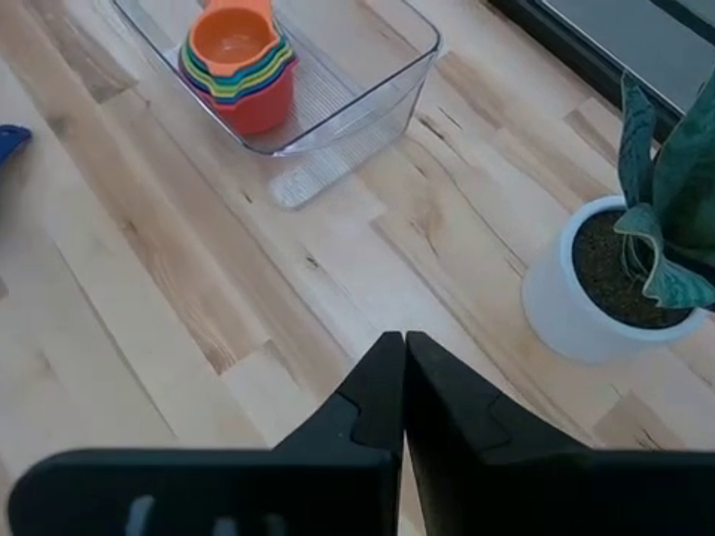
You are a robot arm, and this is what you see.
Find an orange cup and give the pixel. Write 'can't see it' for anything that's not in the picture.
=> (233, 37)
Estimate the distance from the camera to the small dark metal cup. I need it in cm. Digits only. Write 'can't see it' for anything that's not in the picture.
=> can't see it
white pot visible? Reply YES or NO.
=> YES
